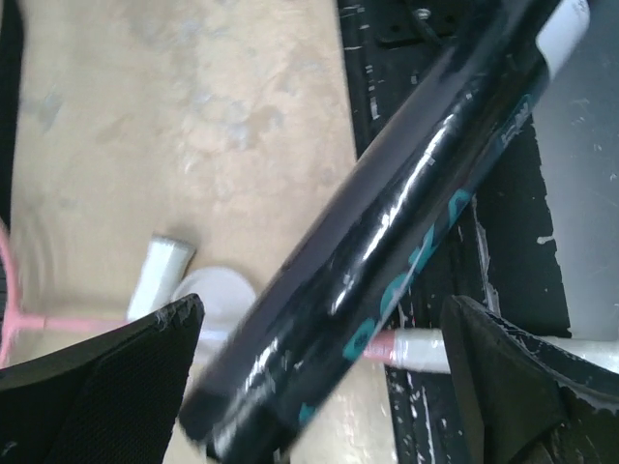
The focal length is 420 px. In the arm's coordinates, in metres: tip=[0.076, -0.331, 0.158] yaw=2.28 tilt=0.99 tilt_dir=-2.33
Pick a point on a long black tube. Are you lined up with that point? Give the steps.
Long black tube: at (324, 304)
Going straight down, the gripper lands at: (353, 304)
Gap right in the image ≈ -0.015 m
Gap up in the image ≈ 0.000 m
Image right, in the arm's axes = (cos(yaw), sin(yaw)) = (cos(2.28), sin(2.28)) = (-0.651, 0.759)
Image up, in the arm's axes = (-sin(yaw), cos(yaw)) = (-0.759, -0.651)
Move = gap right × image right + gap up × image up = -0.015 × (-0.651, 0.759) + 0.000 × (-0.759, -0.651) = (0.010, -0.011) m
Target = tip + move = (0.076, -0.331) + (0.010, -0.011) = (0.086, -0.342) m
Length of the move = √(0.010² + (-0.011)²) = 0.015 m
Lined up (within 0.02 m)? 0.015 < 0.02, so yes
